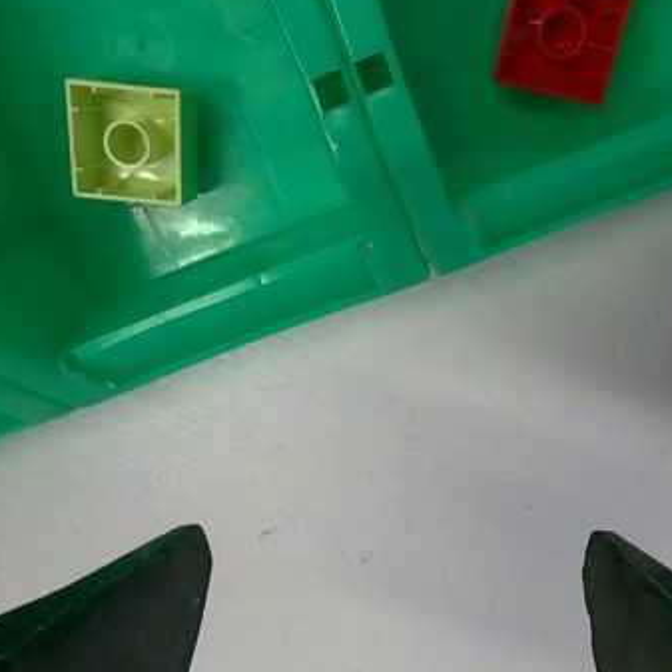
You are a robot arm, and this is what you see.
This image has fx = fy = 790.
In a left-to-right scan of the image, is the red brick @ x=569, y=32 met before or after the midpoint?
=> after
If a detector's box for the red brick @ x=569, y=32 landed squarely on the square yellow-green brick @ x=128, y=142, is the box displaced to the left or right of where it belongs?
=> left
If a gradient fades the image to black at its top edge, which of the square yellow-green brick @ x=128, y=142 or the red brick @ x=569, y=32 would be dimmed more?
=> the red brick
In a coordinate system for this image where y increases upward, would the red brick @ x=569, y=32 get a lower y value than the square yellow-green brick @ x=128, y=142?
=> no
